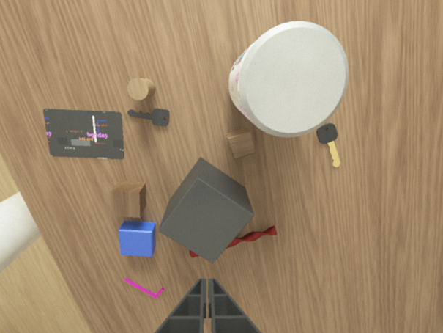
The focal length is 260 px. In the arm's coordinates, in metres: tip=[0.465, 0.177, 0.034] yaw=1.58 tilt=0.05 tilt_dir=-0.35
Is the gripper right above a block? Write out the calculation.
Block: pixel (129, 198)
Going straight down, the gripper lands at: (208, 219)
Gap right in the image ~ -0.087 m
Gap up in the image ~ 0.003 m
Image right, in the arm's axes = (cos(yaw), sin(yaw)) = (cos(1.58), sin(1.58)) = (-0.009, 1.000)
Image up, in the arm's axes = (-sin(yaw), cos(yaw)) = (-1.000, -0.009)
Move = gap right * image right + gap up * image up = -0.087 * (-0.009, 1.000) + 0.003 * (-1.000, -0.009) = (-0.002, -0.087) m
Target = tip + move = (0.465, 0.177) + (-0.002, -0.087) = (0.463, 0.090) m
Length of the move = sqrt((-0.002)**2 + (-0.087)**2) = 0.087 m
Lined up (within 0.02 m)? 0.087 >= 0.02, so no
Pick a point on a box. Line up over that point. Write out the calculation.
Box: pixel (206, 211)
Going straight down, the gripper lands at: (208, 219)
Gap right in the image ~ -0.001 m
Gap up in the image ~ 0.008 m
Image right, in the arm's axes = (cos(yaw), sin(yaw)) = (cos(1.58), sin(1.58)) = (-0.009, 1.000)
Image up, in the arm's axes = (-sin(yaw), cos(yaw)) = (-1.000, -0.009)
Move = gap right * image right + gap up * image up = -0.001 * (-0.009, 1.000) + 0.008 * (-1.000, -0.009) = (-0.008, -0.001) m
Target = tip + move = (0.465, 0.177) + (-0.008, -0.001) = (0.457, 0.176) m
Length of the move = sqrt((-0.008)**2 + (-0.001)**2) = 0.008 m
Lined up before the move (within 0.02 m)? 0.008 < 0.02, so yes
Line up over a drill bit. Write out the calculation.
Drill bit: pixel (247, 238)
Going straight down, the gripper lands at: (208, 219)
Gap right in the image ~ 0.049 m
Gap up in the image ~ -0.061 m
Image right, in the arm's axes = (cos(yaw), sin(yaw)) = (cos(1.58), sin(1.58)) = (-0.009, 1.000)
Image up, in the arm's axes = (-sin(yaw), cos(yaw)) = (-1.000, -0.009)
Move = gap right * image right + gap up * image up = 0.049 * (-0.009, 1.000) + (-0.061) * (-1.000, -0.009) = (0.061, 0.050) m
Target = tip + move = (0.465, 0.177) + (0.061, 0.050) = (0.526, 0.227) m
Length of the move = sqrt(0.061**2 + 0.050**2) = 0.079 m
Lined up before the move (within 0.02 m)? 0.079 >= 0.02, so no
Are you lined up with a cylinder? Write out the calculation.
Cylinder: pixel (140, 89)
Going straight down, the gripper lands at: (208, 219)
Gap right in the image ~ -0.063 m
Gap up in the image ~ 0.118 m
Image right, in the arm's axes = (cos(yaw), sin(yaw)) = (cos(1.58), sin(1.58)) = (-0.009, 1.000)
Image up, in the arm's axes = (-sin(yaw), cos(yaw)) = (-1.000, -0.009)
Move = gap right * image right + gap up * image up = -0.063 * (-0.009, 1.000) + 0.118 * (-1.000, -0.009) = (-0.117, -0.064) m
Target = tip + move = (0.465, 0.177) + (-0.117, -0.064) = (0.348, 0.113) m
Length of the move = sqrt((-0.117)**2 + (-0.064)**2) = 0.133 m
Lined up (within 0.02 m)? 0.133 >= 0.02, so no
